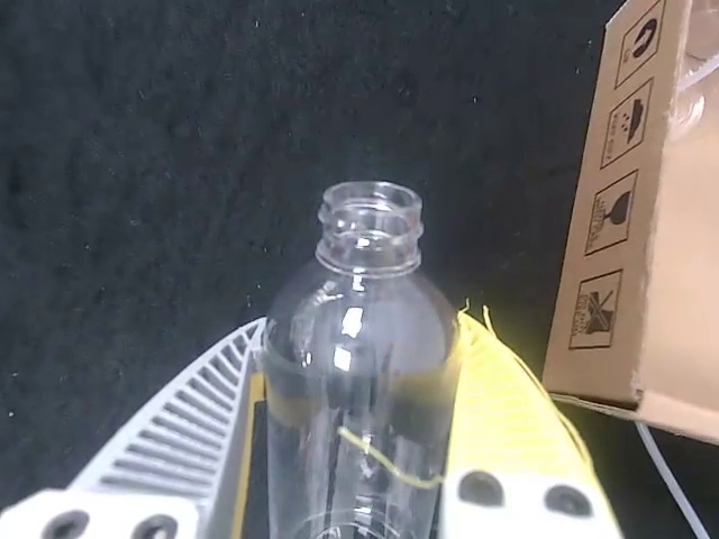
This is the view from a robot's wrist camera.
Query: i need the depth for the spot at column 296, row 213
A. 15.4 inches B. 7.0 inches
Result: B
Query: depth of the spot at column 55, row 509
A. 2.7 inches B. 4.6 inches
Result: A
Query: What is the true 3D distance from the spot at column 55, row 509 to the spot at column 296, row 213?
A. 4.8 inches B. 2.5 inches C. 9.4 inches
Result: A
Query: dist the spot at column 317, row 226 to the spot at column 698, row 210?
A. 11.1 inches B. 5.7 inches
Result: B
